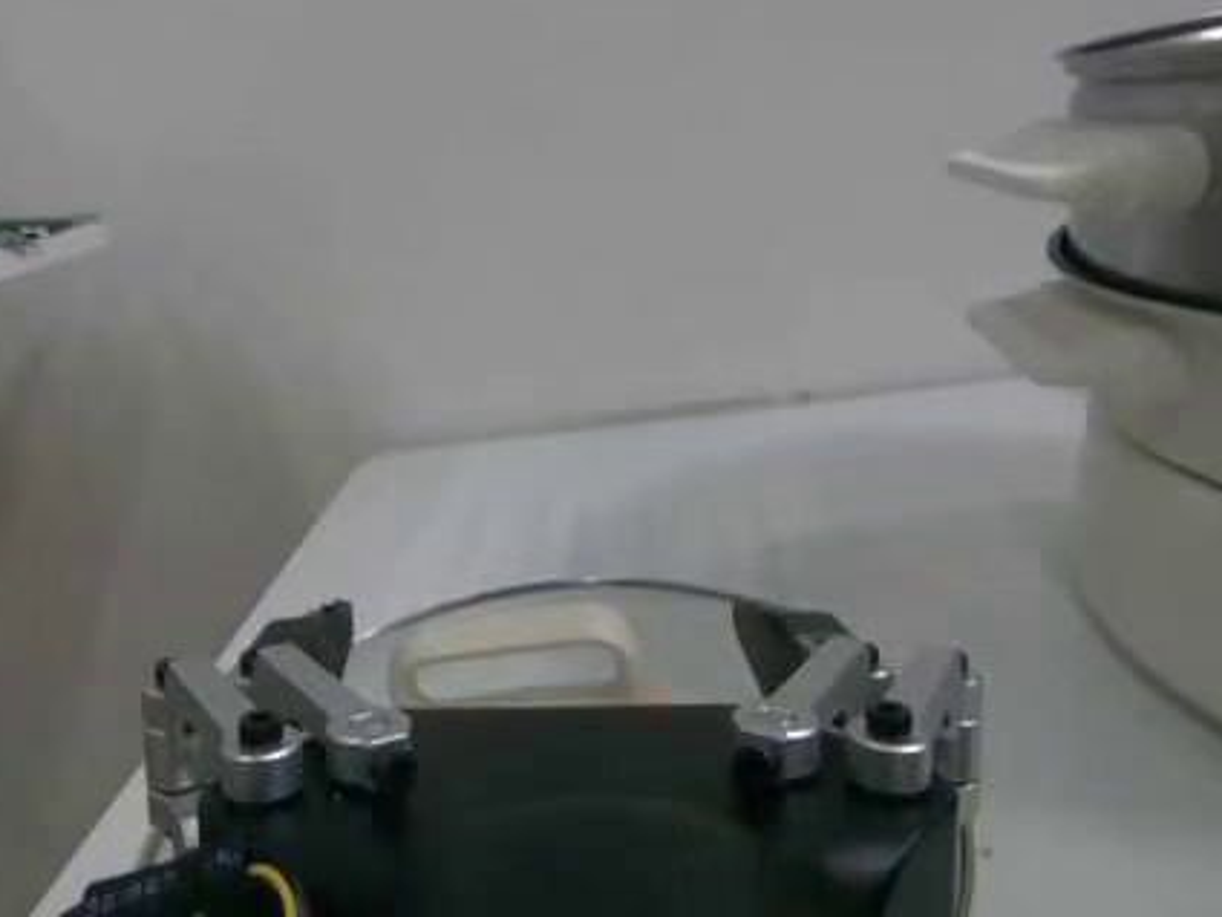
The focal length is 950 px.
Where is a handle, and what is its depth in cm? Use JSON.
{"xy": [1131, 171], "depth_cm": 26.5}
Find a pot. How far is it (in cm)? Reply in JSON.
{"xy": [1220, 162], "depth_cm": 25.4}
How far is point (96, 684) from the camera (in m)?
0.839
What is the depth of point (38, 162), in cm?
71.1
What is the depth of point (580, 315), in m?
0.679
